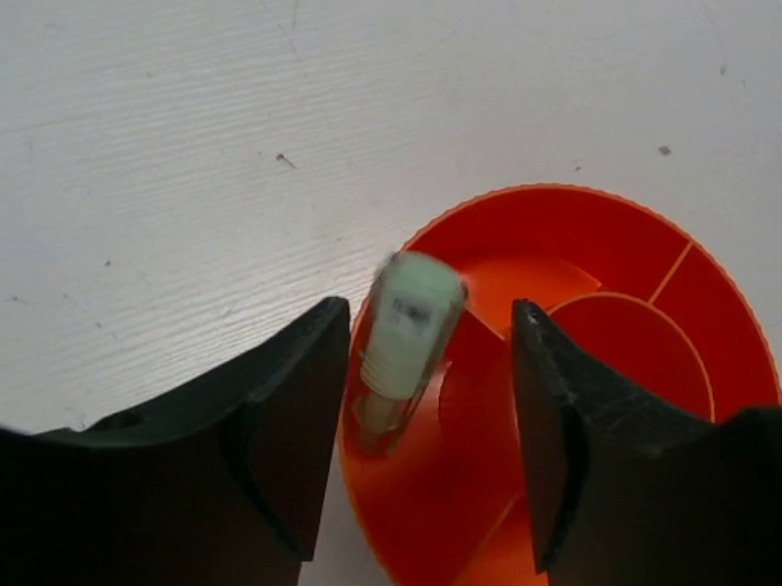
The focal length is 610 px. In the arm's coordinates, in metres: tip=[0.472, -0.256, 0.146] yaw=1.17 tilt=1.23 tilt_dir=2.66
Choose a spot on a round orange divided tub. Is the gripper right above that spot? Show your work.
Round orange divided tub: at (453, 477)
Spot straight below the gripper: (415, 326)
Offset right in the image ≈ 0.032 m
Offset up in the image ≈ -0.042 m
Image right, in the arm's axes = (cos(yaw), sin(yaw)) = (cos(1.17), sin(1.17)) = (0.390, 0.921)
Image up, in the arm's axes = (-sin(yaw), cos(yaw)) = (-0.921, 0.390)
Move = offset right × image right + offset up × image up = 0.032 × (0.390, 0.921) + (-0.042) × (-0.921, 0.390) = (0.051, 0.013) m
Goal = tip + move = (0.472, -0.256) + (0.051, 0.013) = (0.523, -0.243) m
Distance to move = √(0.051² + 0.013²) = 0.053 m
Lined up (within 0.02 m)? 0.053 ≥ 0.02, so no
